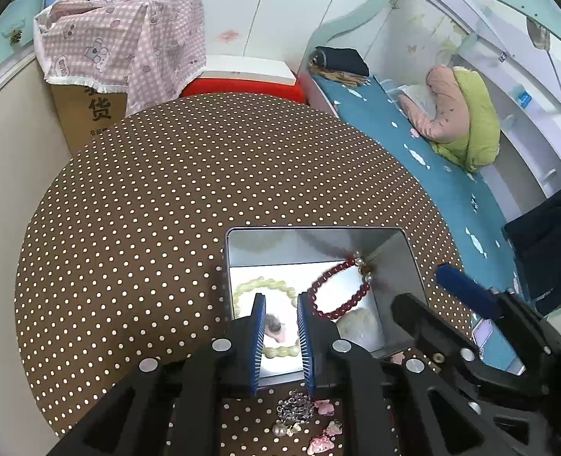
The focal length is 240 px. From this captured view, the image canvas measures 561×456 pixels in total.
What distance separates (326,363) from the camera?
0.070 meters

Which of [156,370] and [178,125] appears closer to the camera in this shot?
[156,370]

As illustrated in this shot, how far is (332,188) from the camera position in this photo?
0.288m

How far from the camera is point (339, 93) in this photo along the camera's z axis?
1118 mm

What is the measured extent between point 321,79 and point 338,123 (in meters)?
1.070

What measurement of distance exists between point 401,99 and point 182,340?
1.678 m

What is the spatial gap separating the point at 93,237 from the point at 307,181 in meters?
0.242

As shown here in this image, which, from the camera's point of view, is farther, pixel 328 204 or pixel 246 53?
pixel 246 53

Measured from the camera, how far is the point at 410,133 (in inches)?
44.97

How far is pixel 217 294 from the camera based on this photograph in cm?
18.8

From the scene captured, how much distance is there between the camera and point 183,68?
2.980 ft

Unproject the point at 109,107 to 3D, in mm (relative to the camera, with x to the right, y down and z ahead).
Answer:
(-642, -462, 654)

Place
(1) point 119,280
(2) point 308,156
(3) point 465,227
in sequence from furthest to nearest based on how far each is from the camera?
(3) point 465,227 > (2) point 308,156 > (1) point 119,280

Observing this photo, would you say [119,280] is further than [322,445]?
Yes

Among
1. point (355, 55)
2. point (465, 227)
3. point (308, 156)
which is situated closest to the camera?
point (308, 156)

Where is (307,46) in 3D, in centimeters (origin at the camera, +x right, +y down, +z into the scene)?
(17.1, -118.2, 122.6)

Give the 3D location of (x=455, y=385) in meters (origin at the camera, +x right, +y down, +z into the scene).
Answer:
(0.070, 0.062, 0.061)

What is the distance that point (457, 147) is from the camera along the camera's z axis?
1062 mm

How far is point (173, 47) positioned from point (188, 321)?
100.4 cm

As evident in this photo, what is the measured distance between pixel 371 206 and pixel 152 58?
76.2 cm

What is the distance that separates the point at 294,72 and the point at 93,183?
5.276 ft

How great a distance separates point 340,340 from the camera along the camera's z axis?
0.079 meters

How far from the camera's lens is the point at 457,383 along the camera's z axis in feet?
0.202
